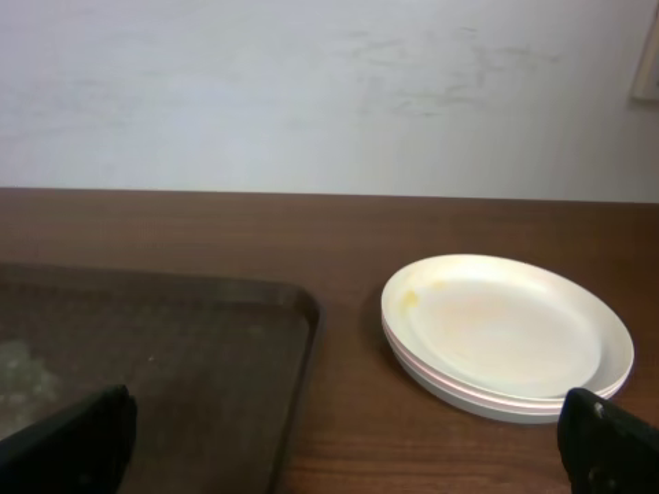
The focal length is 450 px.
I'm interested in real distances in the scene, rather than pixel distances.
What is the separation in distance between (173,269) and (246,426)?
0.220 m

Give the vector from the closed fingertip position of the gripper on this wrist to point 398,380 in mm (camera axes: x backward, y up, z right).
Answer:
(-230, -63, 48)

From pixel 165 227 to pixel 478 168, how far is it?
1.354ft

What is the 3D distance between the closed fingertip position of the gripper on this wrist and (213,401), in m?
0.240

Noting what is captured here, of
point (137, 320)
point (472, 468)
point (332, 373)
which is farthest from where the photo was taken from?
point (137, 320)

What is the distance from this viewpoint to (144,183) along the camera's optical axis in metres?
0.642

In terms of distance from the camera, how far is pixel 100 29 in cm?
54.6

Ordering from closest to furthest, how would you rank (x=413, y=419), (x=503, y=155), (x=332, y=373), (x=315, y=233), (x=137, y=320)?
(x=413, y=419)
(x=332, y=373)
(x=137, y=320)
(x=315, y=233)
(x=503, y=155)

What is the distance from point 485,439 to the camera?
0.280 meters

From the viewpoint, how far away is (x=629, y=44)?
511 mm

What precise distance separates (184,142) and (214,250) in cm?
19.9

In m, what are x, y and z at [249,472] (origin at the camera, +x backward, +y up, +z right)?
(-0.262, -0.133, -0.047)

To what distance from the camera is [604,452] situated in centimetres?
7.7

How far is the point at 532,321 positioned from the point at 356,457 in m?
0.195

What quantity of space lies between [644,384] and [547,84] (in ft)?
1.242

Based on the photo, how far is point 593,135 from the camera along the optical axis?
566 millimetres

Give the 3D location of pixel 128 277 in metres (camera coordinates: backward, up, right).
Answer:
(-0.426, -0.029, -0.189)

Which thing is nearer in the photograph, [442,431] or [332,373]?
[442,431]

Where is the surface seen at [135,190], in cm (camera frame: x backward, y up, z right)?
(-64.4, 8.1, -27.7)

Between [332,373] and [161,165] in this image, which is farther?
[161,165]

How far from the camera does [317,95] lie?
566 mm

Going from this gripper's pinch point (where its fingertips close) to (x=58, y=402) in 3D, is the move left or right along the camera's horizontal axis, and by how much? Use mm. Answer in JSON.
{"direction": "left", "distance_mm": 188}

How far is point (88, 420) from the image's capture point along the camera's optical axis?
0.265ft

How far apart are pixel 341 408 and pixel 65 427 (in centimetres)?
24.8

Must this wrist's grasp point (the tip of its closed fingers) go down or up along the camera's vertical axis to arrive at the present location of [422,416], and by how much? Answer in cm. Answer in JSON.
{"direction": "down", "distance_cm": 8.0}

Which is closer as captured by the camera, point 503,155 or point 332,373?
point 332,373

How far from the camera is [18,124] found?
61.2 cm
